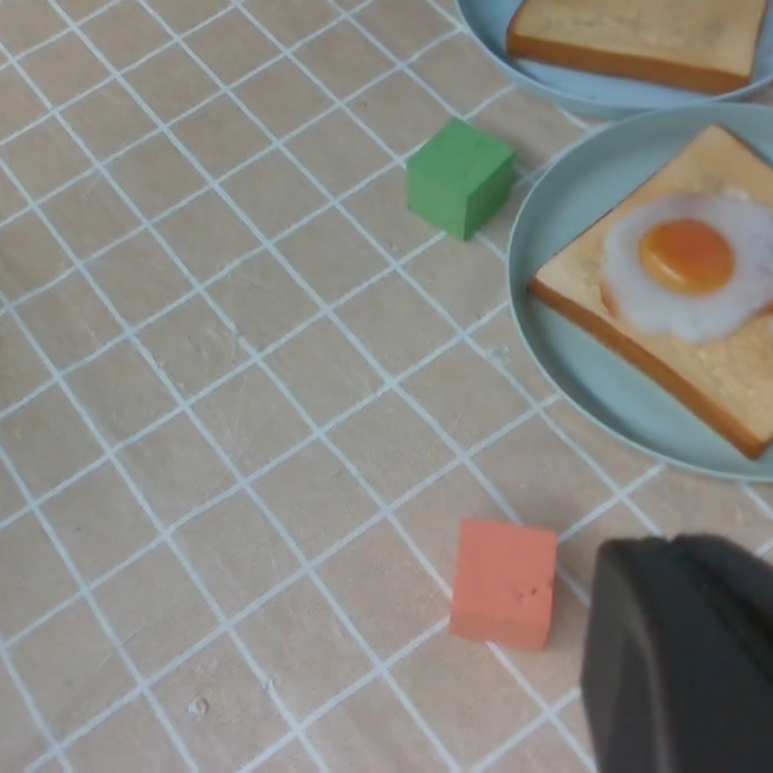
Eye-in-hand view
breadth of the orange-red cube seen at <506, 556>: 3 cm
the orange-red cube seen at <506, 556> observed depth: 40 cm
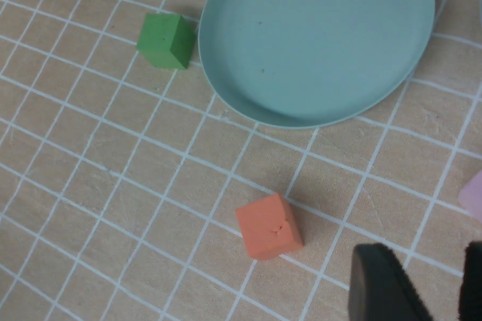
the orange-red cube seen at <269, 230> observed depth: 33 cm
